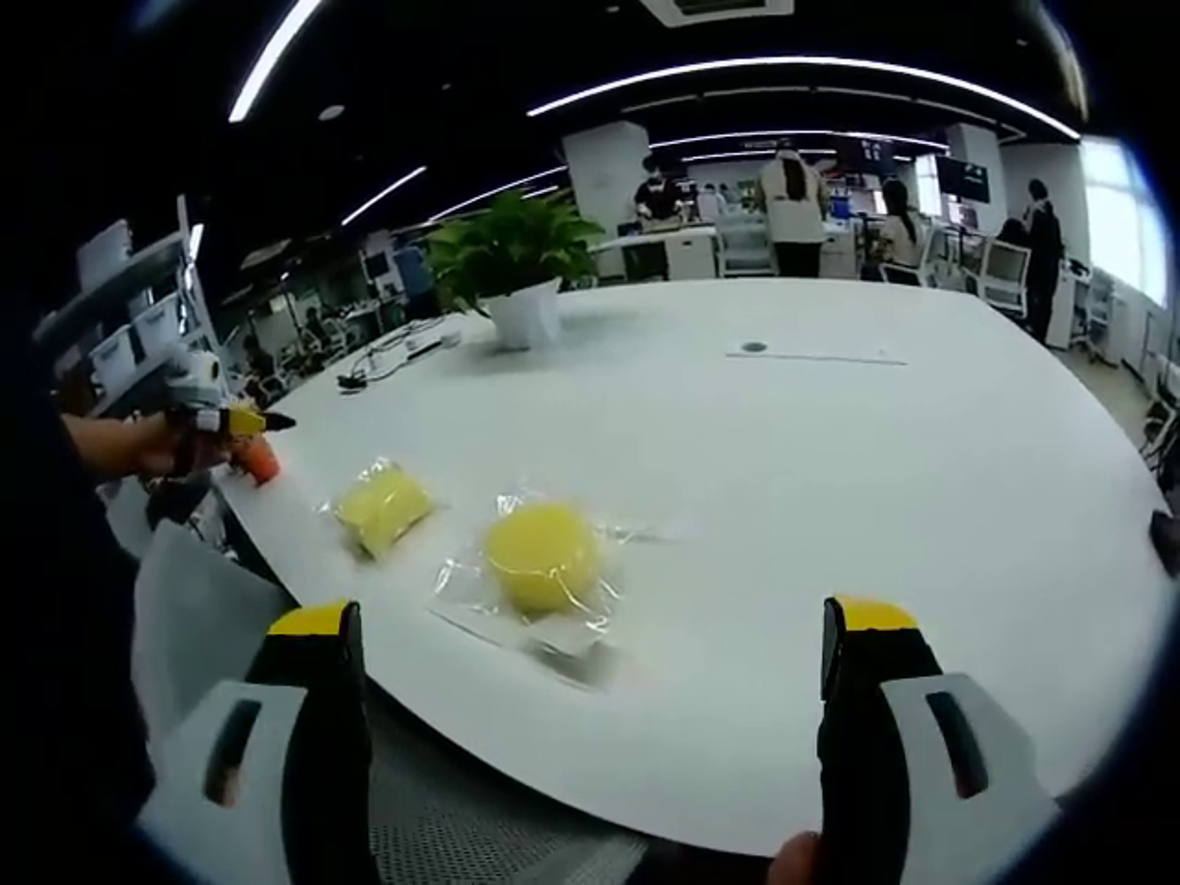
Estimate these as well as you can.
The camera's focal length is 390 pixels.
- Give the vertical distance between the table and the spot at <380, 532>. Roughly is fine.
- Its height is 0.02 m.
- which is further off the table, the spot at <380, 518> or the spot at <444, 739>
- The spot at <380, 518> is higher.
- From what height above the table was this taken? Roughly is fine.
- The camera is at 0.23 m.
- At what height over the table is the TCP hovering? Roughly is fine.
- The drop is 0.11 m.
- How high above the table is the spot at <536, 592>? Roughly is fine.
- Its height is 0.02 m.
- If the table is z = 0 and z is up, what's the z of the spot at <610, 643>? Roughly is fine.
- It's 0.00 m up.
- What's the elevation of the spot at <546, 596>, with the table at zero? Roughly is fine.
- It's 0.02 m up.
